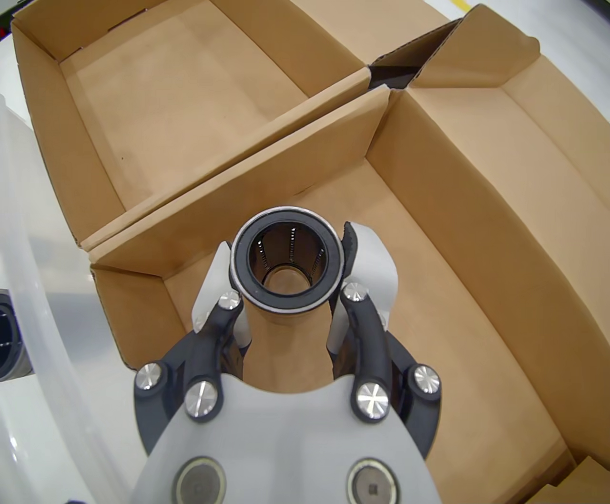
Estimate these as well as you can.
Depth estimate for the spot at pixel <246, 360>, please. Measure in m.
approximately 0.169m
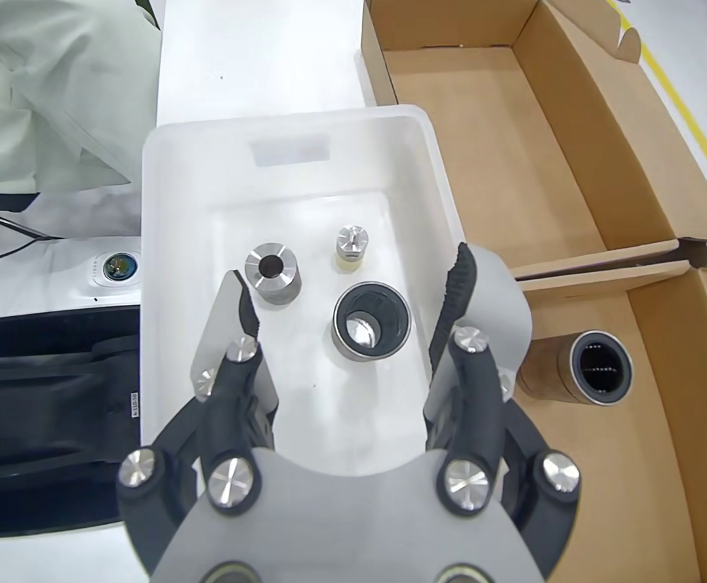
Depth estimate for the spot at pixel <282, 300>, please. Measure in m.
approximately 0.266m
